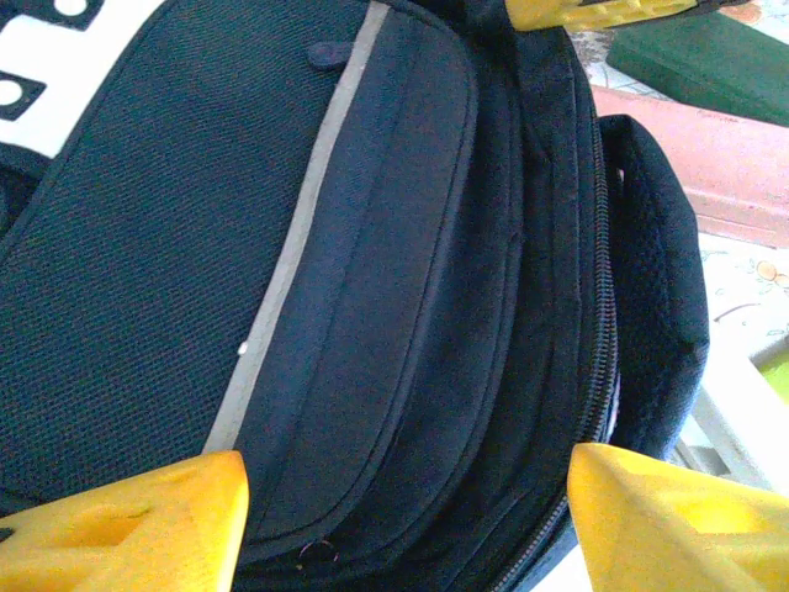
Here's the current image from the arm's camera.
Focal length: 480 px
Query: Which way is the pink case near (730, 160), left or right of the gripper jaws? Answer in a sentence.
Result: To grasp the pink case near (730, 160), the jaws have to slide right.
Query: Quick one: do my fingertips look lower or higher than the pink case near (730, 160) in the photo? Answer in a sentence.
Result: The fingertips are lower in the photo.
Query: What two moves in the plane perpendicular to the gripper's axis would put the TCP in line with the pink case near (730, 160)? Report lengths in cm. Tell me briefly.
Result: Shift 17.9 centimeters to the right and 2.5 centimeters up.
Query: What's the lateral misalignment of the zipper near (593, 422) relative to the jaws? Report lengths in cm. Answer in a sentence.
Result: The TCP must translate sideways to align with the zipper near (593, 422), by 4.9 centimeters to the right.
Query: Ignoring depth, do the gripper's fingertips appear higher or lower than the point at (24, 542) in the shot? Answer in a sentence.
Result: In the shot, the gripper's fingertips appear higher than the point at (24, 542).
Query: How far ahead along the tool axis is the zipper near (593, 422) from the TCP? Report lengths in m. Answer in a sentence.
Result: Along the gripper's pointing direction, the zipper near (593, 422) lies ahead of the fingertips by 0.028 meters.
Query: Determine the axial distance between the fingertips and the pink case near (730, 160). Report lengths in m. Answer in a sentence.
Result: To be level with the pink case near (730, 160), the gripper must still advance 0.197 meters.
